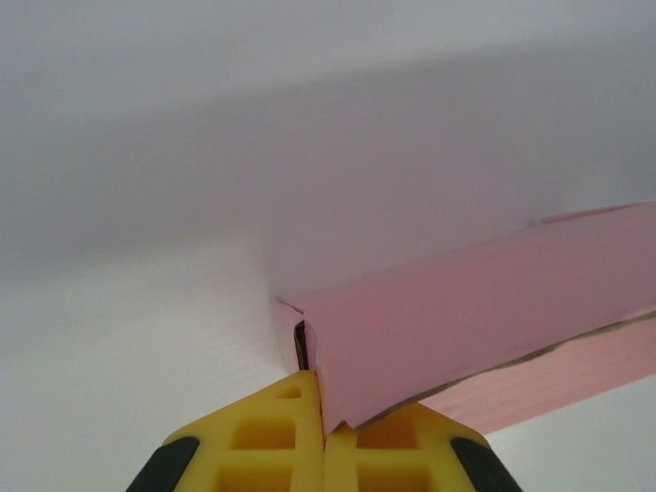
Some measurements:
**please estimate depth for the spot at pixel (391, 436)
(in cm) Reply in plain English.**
The distance between the lens and the spot at pixel (391, 436) is 7.2 cm.

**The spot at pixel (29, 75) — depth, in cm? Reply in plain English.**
The range from the camera to the spot at pixel (29, 75) is 17.3 cm.

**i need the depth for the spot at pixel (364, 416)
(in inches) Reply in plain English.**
Measured from the camera, the spot at pixel (364, 416) is 2.8 in away.

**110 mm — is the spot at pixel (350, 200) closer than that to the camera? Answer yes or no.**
no

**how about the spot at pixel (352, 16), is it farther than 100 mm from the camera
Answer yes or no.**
yes

